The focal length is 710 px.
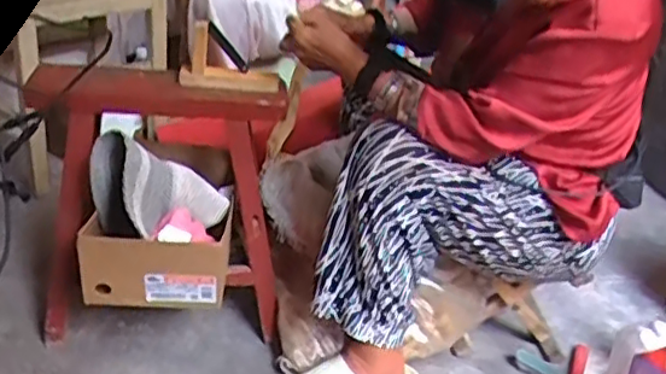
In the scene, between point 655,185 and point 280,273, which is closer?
point 280,273

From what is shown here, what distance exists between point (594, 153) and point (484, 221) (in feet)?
0.638

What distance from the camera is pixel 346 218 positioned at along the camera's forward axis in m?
1.029

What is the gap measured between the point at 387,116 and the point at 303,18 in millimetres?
194

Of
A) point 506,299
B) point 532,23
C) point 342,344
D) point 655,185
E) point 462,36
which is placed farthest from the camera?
point 655,185

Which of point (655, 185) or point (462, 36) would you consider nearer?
point (462, 36)

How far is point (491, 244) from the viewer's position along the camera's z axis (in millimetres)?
1081

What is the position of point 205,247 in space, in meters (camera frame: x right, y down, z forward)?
(-0.191, 0.091, 1.062)

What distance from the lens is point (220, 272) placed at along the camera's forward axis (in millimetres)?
1116

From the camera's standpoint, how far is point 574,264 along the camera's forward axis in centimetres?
112.8

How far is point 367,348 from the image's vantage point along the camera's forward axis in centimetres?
112.3

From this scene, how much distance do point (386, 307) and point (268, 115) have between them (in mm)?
359

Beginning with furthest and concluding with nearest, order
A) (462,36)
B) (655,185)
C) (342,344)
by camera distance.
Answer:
(655,185) > (342,344) > (462,36)

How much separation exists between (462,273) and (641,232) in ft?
2.598

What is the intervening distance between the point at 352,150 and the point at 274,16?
81.9 cm

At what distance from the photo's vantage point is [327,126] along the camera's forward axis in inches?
68.89

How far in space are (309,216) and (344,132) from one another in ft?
1.206

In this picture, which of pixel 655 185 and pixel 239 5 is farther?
pixel 655 185

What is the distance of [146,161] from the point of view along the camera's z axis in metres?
1.019

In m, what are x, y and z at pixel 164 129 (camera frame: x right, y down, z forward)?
(-0.407, -0.139, 1.710)

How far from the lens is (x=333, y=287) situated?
1.081 m

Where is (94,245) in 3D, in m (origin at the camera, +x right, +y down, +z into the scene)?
(-0.350, 0.086, 1.041)

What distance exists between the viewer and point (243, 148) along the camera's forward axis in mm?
1142
